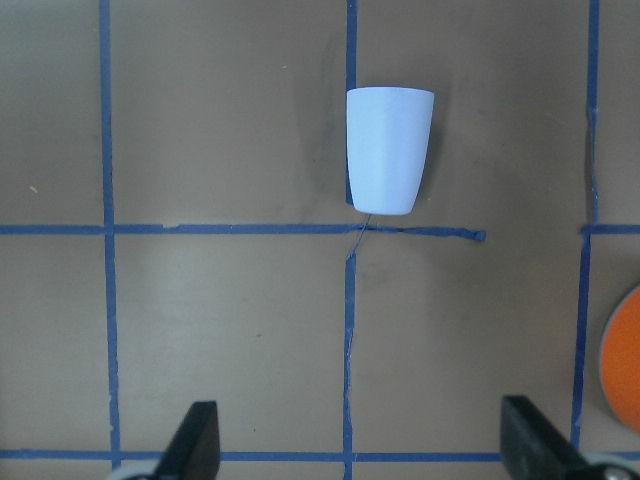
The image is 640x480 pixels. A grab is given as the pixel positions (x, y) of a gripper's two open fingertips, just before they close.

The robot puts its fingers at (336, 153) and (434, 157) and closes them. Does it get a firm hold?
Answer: Yes

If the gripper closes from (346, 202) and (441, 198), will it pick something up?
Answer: No

